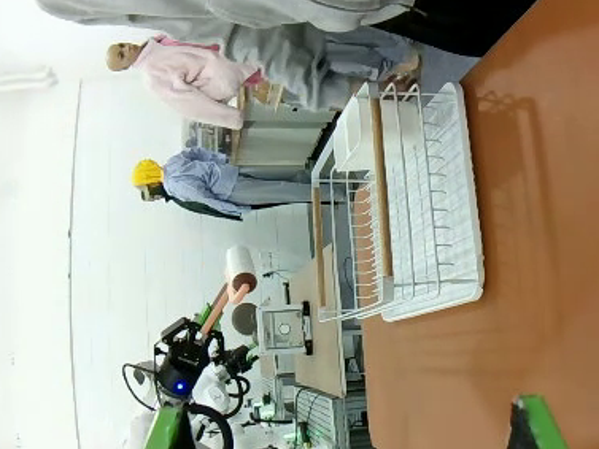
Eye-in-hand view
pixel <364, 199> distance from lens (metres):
1.30
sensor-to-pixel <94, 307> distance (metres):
3.74
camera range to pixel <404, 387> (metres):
1.04
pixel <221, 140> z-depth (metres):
4.01
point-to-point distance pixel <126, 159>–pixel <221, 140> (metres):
0.72
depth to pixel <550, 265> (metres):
0.58
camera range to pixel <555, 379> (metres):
0.57
